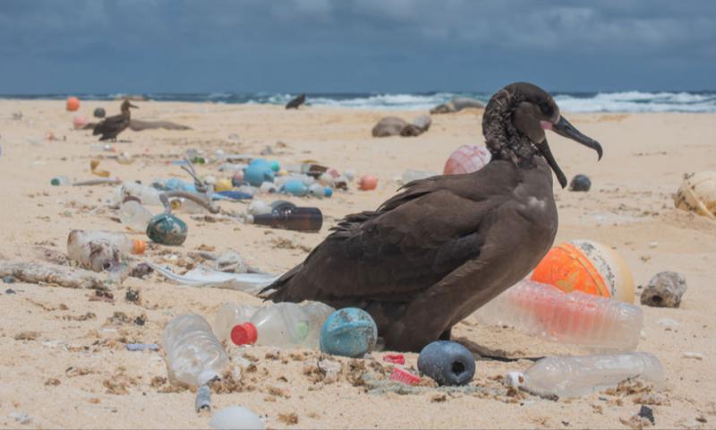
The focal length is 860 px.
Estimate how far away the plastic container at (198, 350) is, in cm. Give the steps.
Endpoints: (194, 314), (194, 387)
Real size ≈ 32.0 cm
Size in the image = 387 − 314 = 73 px
Distance from the camera = focal length × real size ÷ size in the image = 860 × 32.0 ÷ 73 = 377.0 cm
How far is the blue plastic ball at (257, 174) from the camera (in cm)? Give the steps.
Endpoints: (243, 176), (274, 176)
Real size ≈ 40.3 cm
Size in the image = 274 − 243 = 31 px
Distance from the camera = focal length × real size ÷ size in the image = 860 × 40.3 ÷ 31 = 1118.0 cm
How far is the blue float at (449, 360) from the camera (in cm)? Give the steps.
Endpoints: (417, 363), (475, 363)
Real size ≈ 26.4 cm
Size in the image = 475 − 417 = 58 px
Distance from the camera = focal length × real size ÷ size in the image = 860 × 26.4 ÷ 58 = 391.4 cm
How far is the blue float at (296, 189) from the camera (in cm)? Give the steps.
Endpoints: (280, 186), (308, 191)
Real size ≈ 35.8 cm
Size in the image = √((308 − 280)² + (191 − 186)²) = 28 px
Distance from the camera = focal length × real size ÷ size in the image = 860 × 35.8 ÷ 28 = 1099.6 cm
